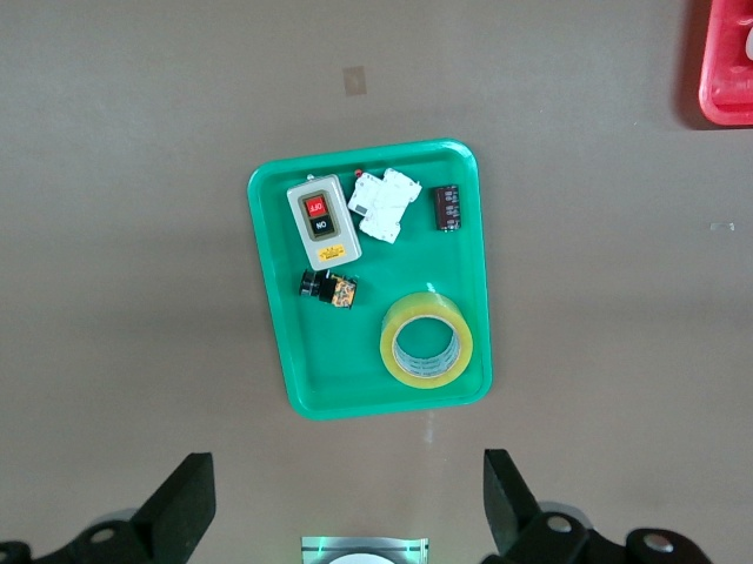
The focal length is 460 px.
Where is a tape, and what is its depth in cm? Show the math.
Location: (438, 370)
Opposite edges: (426, 293), (426, 388)
Span in the image = 388 - 293 = 95 px
Physical span: about 11.8 cm
Distance = focal length * physical span / span in the image = 460 * 11.8 / 95 = 57.1 cm
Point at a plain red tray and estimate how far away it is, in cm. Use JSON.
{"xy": [725, 93], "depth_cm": 50.2}
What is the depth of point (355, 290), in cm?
57.8
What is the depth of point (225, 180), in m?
0.542
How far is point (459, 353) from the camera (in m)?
0.552
